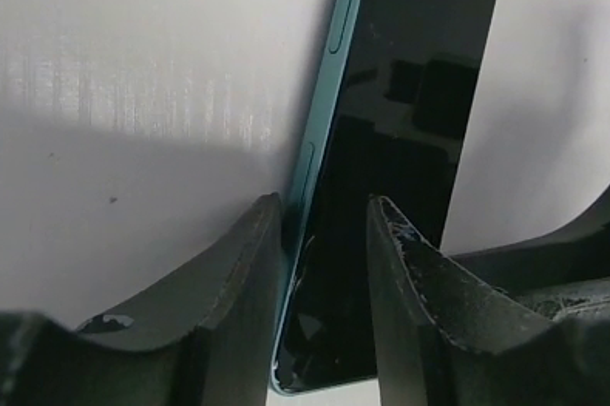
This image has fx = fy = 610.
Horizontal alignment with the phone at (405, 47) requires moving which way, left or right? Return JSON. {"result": "right"}
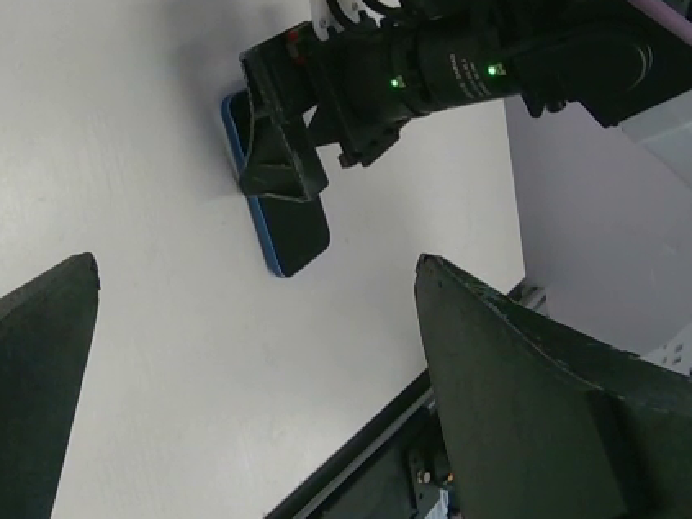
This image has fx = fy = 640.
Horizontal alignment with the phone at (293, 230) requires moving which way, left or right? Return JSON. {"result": "right"}
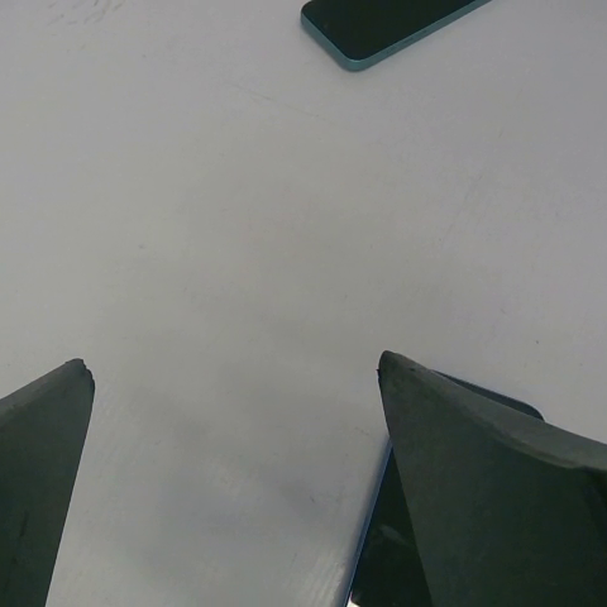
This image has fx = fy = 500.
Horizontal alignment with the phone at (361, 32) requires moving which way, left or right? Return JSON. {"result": "right"}
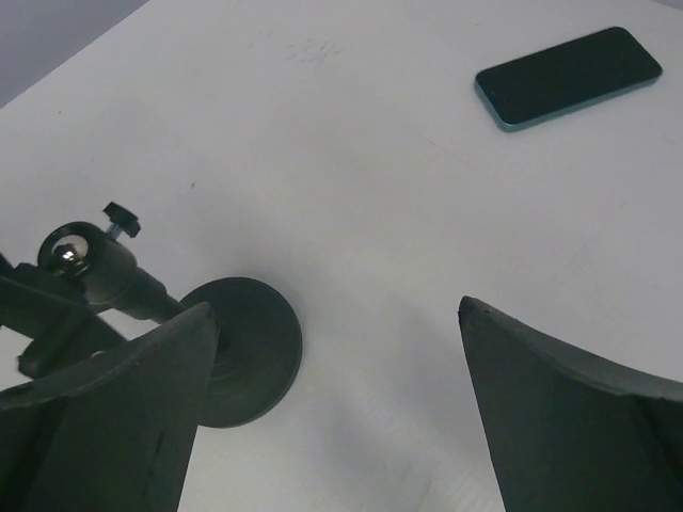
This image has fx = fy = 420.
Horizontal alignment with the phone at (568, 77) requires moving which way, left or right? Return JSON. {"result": "right"}
